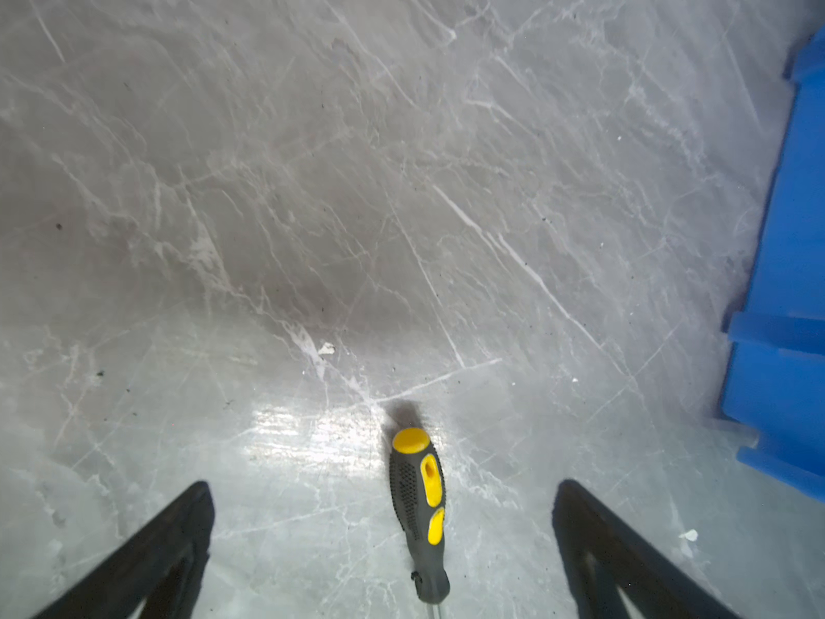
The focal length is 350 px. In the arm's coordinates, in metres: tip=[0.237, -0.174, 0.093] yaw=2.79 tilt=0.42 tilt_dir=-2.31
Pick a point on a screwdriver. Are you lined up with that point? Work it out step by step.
Screwdriver: pixel (416, 482)
Spot straight below the gripper: (359, 400)
Gap right in the image ≈ 0.024 m
Gap up in the image ≈ -0.030 m
Image right, in the arm's axes = (cos(yaw), sin(yaw)) = (cos(2.79), sin(2.79)) = (-0.939, 0.344)
Image up, in the arm's axes = (-sin(yaw), cos(yaw)) = (-0.344, -0.939)
Move = gap right × image right + gap up × image up = 0.024 × (-0.939, 0.344) + (-0.030) × (-0.344, -0.939) = (-0.012, 0.036) m
Target = tip + move = (0.237, -0.174) + (-0.012, 0.036) = (0.225, -0.138) m
Length of the move = √((-0.012)² + 0.036²) = 0.038 m
Lined up (within 0.02 m)? 0.038 ≥ 0.02, so no
